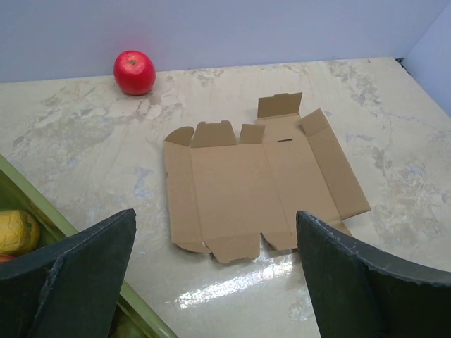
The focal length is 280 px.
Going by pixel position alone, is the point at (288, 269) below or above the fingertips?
In the camera image, the point at (288, 269) is below the fingertips.
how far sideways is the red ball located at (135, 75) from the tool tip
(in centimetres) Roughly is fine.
Looks like 16 centimetres to the left.
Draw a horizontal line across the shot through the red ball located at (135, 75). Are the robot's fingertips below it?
Yes.
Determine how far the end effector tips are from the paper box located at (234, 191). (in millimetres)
Roughly 312 millimetres.
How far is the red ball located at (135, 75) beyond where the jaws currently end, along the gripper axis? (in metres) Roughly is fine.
0.38 metres along the approach axis.
